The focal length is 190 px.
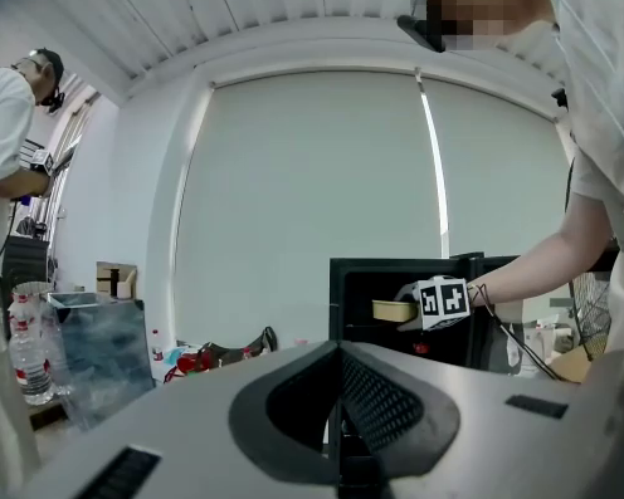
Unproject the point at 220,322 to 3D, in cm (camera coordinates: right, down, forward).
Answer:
(-56.5, 44.3, 108.2)

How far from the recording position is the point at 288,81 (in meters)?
1.189

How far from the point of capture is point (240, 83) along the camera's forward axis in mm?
1252

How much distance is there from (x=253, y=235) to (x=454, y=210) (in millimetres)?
1218

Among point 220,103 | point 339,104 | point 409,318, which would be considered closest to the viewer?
point 409,318

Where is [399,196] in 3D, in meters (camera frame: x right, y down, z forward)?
(0.501, -0.309, 1.005)

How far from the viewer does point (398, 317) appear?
1.366ft

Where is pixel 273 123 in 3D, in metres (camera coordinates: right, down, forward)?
(-0.275, -0.855, 1.159)

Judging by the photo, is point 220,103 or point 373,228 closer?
point 373,228

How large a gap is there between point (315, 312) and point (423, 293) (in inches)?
30.20

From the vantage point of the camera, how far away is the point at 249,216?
1.115m

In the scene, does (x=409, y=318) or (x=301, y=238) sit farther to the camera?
(x=301, y=238)

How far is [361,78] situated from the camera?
3.644 ft

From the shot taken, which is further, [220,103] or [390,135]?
[220,103]

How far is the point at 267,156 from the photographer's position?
3.735 feet

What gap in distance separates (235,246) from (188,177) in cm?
67.0

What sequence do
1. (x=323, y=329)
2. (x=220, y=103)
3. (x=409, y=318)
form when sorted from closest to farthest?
(x=409, y=318)
(x=323, y=329)
(x=220, y=103)

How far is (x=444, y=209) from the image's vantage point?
0.962 metres

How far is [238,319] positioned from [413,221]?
1169 mm

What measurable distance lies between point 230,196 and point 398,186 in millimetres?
1023

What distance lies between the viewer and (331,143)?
3.571 ft

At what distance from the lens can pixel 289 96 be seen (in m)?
1.169

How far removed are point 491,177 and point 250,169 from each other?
5.301 ft
